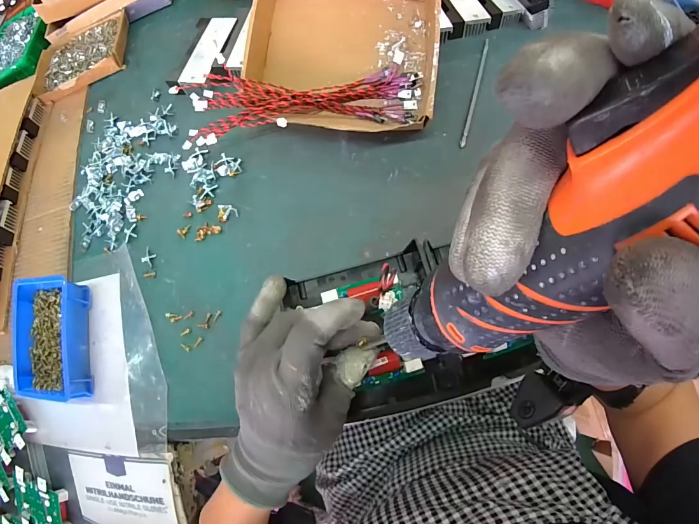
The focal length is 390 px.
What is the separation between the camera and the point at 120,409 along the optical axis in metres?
0.373

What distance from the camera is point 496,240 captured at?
96 millimetres

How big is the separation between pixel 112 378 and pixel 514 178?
45.6 cm

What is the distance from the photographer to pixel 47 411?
0.375 metres

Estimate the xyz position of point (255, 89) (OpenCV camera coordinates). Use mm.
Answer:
(-103, -193, 399)

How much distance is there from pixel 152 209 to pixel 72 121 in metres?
0.257

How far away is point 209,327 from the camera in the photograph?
389 millimetres

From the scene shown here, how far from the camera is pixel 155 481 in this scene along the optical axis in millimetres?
349

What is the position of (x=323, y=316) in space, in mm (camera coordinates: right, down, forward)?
(-14, 31, 220)

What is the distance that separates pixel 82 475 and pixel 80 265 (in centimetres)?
27.9

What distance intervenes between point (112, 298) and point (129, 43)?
446 mm

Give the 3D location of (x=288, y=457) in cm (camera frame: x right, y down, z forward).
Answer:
(-3.4, 12.2, 21.9)

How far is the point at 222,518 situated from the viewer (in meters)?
0.241

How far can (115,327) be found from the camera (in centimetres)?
39.8

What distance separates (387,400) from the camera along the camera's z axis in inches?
13.90

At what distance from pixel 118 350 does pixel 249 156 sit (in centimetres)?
28.2

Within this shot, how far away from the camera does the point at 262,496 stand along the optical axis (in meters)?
0.229
